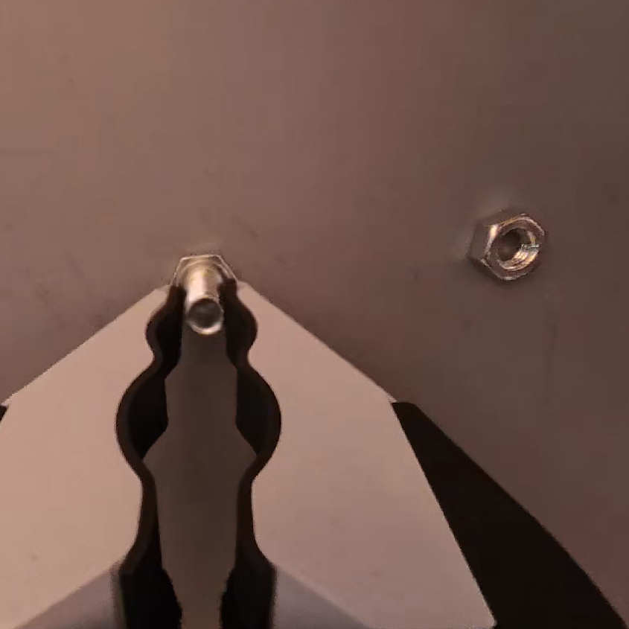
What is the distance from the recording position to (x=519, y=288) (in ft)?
0.612

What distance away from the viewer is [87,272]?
0.501ft

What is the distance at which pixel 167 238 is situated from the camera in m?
0.156

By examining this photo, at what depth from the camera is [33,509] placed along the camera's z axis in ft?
0.233

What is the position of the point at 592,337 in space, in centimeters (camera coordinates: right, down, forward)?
(7.9, 0.8, 19.7)

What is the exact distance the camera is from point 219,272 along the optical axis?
0.516 feet

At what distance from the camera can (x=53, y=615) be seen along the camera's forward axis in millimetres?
59

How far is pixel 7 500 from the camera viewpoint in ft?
0.235

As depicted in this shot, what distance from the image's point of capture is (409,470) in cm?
8.6

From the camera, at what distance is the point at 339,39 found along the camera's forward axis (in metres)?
0.155
